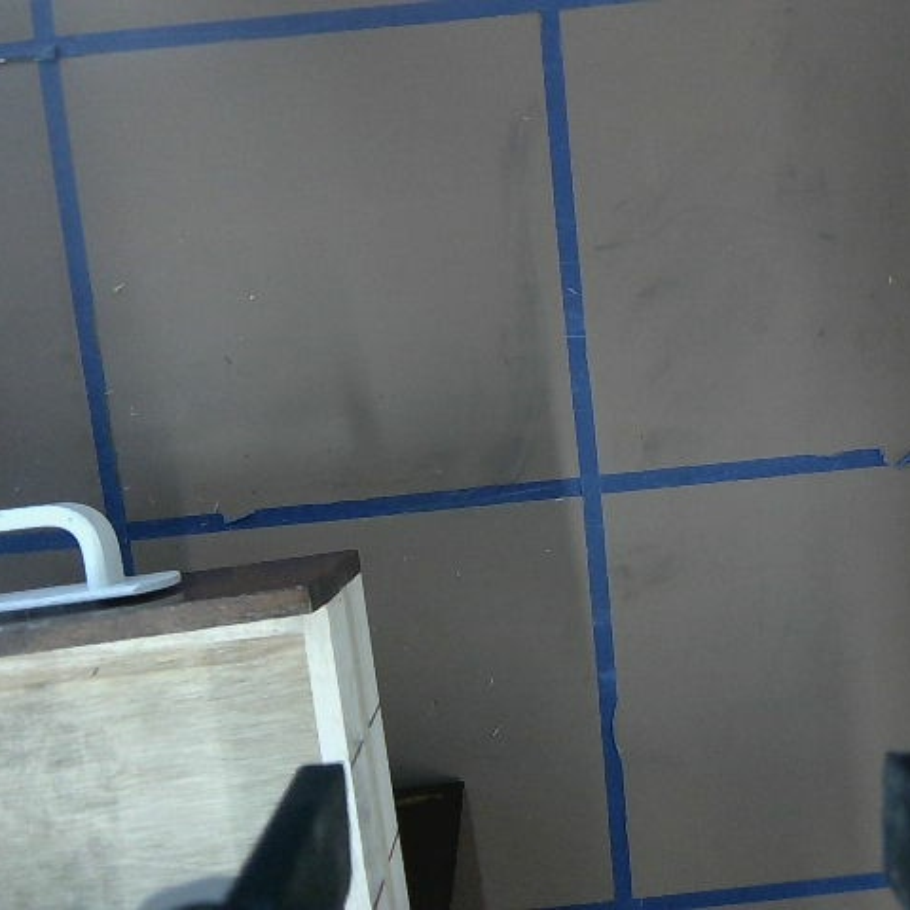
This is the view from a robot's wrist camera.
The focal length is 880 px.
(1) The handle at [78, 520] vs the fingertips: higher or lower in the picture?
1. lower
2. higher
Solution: 2. higher
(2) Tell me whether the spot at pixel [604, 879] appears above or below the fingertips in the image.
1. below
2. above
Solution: 1. below
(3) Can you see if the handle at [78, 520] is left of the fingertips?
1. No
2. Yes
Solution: 2. Yes
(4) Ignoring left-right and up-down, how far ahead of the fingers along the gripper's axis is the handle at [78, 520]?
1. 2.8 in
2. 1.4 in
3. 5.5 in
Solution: 3. 5.5 in
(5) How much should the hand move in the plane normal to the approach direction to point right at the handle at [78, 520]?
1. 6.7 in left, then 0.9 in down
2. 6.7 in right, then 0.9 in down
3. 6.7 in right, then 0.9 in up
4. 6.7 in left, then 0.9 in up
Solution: 4. 6.7 in left, then 0.9 in up
